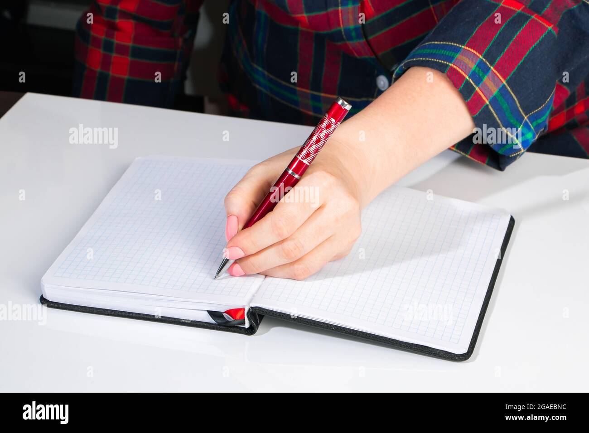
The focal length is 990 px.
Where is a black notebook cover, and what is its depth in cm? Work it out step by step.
Location: (262, 311)
Edge pixels: (46, 305), (485, 311)
Span in pixels = √((485 - 46)² + (311 - 305)²) = 439 px
Actual span ≈ 26.7 cm
Depth = focal length × actual span / span in pixels = 990 × 26.7 / 439 = 60.2 cm
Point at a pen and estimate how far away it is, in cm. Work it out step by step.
Location: (298, 164)
Edge pixels: (215, 277), (345, 102)
Span in pixels = √((345 - 215)² + (277 - 102)²) = 218 px
Actual span ≈ 13.7 cm
Depth = focal length × actual span / span in pixels = 990 × 13.7 / 218 = 62.2 cm
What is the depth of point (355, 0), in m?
0.801
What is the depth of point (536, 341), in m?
0.601
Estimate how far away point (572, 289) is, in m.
0.638
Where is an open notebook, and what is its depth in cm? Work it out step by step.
Location: (351, 294)
Edge pixels: (69, 248), (493, 280)
Span in pixels = √((493 - 69)² + (280 - 248)²) = 425 px
Actual span ≈ 27.4 cm
Depth = focal length × actual span / span in pixels = 990 × 27.4 / 425 = 63.8 cm
